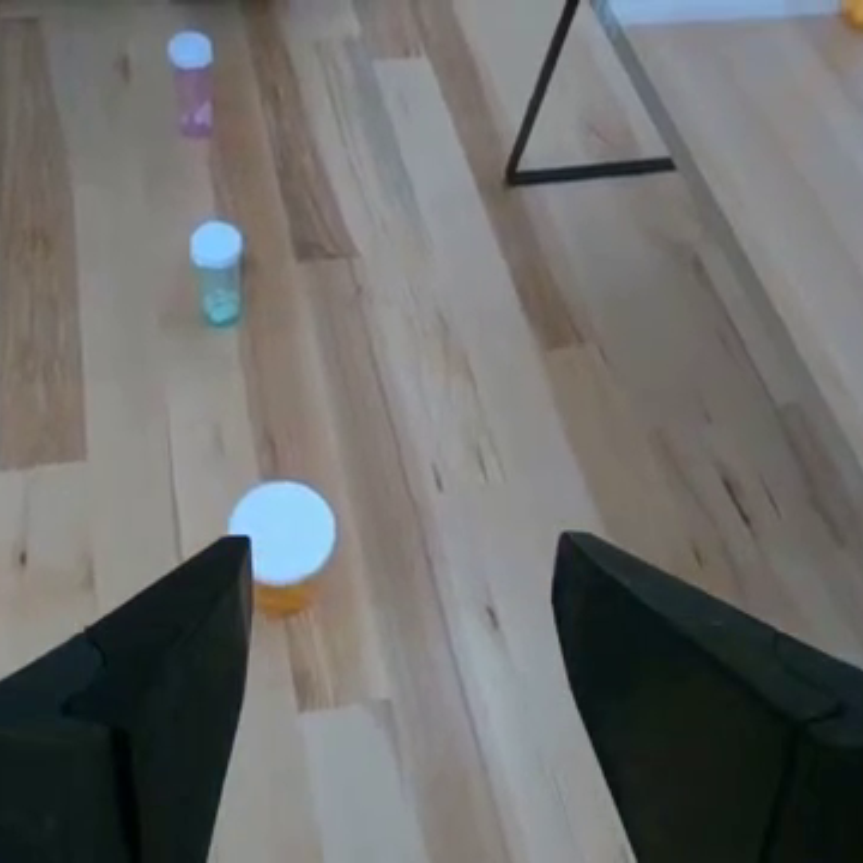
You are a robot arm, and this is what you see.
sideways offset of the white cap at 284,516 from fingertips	left by 3.2 cm
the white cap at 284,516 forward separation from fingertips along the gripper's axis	20.1 cm
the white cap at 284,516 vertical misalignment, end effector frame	down by 9.1 cm
